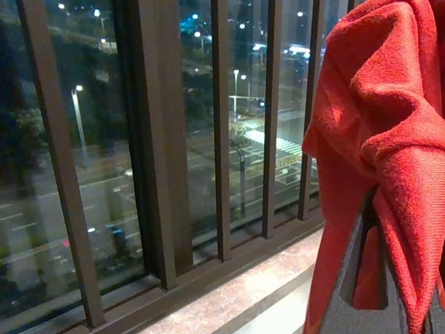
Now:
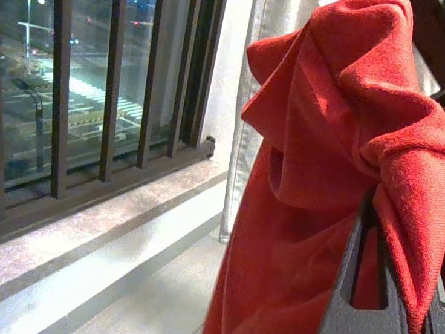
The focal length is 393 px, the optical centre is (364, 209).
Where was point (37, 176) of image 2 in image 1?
[251, 217]
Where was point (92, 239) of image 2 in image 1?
[295, 278]
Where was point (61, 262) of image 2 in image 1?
[272, 300]
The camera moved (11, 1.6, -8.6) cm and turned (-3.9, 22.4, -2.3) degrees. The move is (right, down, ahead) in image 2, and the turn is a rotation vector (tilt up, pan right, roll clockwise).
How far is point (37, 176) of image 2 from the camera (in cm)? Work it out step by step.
In image 1: (251, 217)
Lens distortion: too large to triangulate
Depth ≈ 82.7 cm
